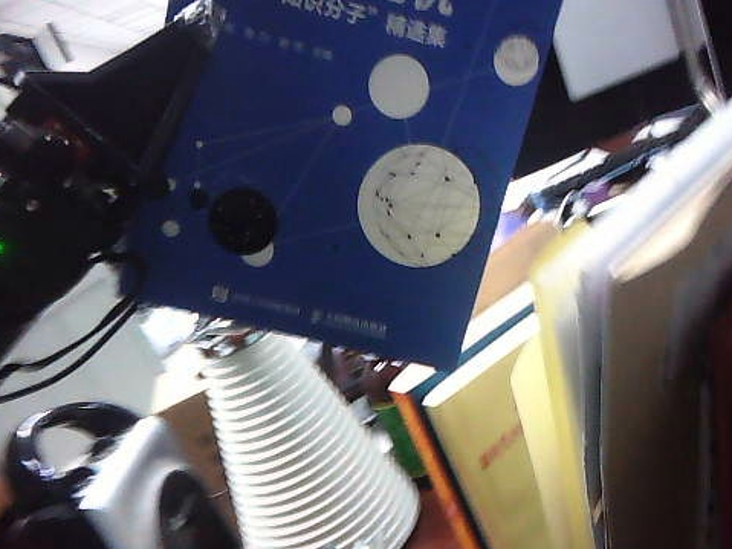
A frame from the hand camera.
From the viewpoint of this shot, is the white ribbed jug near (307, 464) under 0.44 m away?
No

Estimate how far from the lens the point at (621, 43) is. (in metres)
Its depth is about 1.070 m.

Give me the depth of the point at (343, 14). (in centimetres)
Maybe 32.6 cm.

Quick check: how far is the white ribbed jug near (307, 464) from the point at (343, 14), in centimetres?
That's roughly 40.3 cm.

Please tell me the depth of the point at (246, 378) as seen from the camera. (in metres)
Its depth is about 0.597 m.

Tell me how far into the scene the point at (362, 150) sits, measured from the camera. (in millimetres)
It's about 338 mm away.

